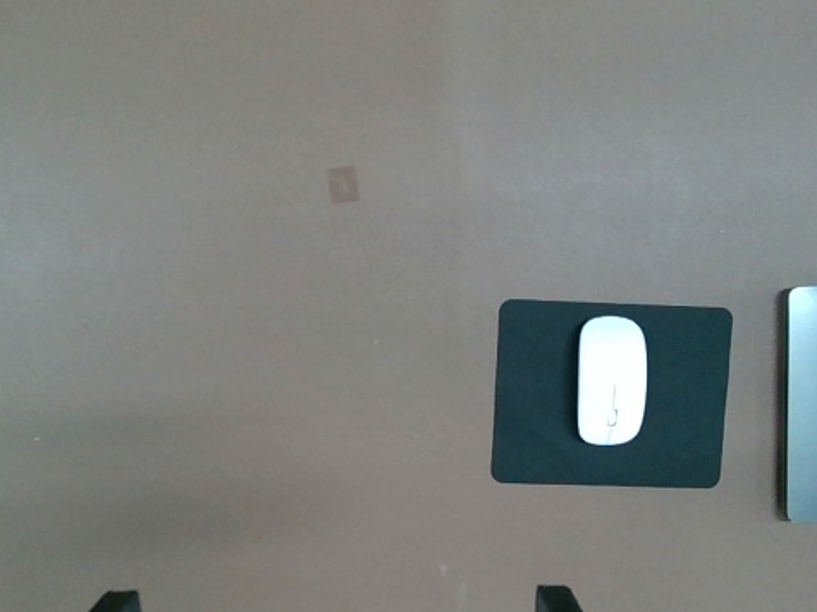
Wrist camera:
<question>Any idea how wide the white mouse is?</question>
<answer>5.9 cm</answer>
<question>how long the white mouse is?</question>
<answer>11.2 cm</answer>
